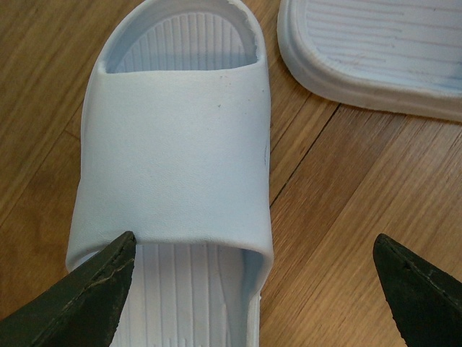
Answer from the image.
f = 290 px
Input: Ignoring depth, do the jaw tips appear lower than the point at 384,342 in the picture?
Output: No.
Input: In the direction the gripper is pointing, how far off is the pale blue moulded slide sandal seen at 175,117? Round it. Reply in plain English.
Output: Along where the gripper points, the separation between its tips and the pale blue moulded slide sandal seen at 175,117 is 4 cm.
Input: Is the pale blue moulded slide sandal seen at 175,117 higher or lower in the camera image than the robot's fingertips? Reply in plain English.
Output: The pale blue moulded slide sandal seen at 175,117 is higher in the camera image.
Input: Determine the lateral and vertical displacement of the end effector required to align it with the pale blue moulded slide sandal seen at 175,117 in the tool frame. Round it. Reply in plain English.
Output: The alignment correction needed for the pale blue moulded slide sandal seen at 175,117 in the gripper's frame is 3 cm to the left and 3 cm up.
